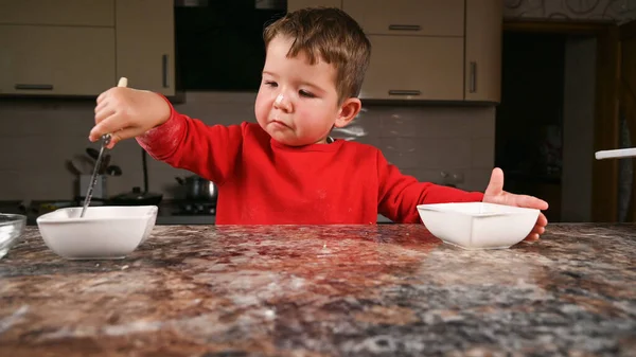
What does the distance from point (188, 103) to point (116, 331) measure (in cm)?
285

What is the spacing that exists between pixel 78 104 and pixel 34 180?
50cm

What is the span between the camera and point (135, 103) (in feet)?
2.69

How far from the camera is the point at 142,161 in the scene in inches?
121

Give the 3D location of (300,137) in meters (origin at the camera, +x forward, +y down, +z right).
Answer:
(1.19, -0.09, -0.04)

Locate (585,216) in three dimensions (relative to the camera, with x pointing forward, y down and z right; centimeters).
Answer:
(363, 26, 181)

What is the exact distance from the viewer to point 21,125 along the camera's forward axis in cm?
301

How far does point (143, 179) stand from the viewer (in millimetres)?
3070

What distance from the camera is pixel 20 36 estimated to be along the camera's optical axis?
2691 millimetres

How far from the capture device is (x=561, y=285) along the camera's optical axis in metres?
0.50

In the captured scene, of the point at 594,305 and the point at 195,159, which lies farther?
the point at 195,159

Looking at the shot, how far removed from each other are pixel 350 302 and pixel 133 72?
2601mm

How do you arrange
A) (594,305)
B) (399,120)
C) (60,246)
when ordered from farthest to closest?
(399,120) → (60,246) → (594,305)

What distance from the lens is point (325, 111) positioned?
1173 millimetres

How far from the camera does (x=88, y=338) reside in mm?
347

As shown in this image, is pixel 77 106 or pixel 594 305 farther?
pixel 77 106

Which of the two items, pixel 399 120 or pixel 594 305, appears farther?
pixel 399 120

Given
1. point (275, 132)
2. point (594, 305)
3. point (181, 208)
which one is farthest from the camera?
point (181, 208)

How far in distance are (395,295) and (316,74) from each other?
75 cm

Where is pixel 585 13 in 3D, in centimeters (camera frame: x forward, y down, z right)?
(340, -104, 169)

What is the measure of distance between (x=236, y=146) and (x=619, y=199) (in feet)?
10.0

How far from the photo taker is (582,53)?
147 inches

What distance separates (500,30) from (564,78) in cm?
113
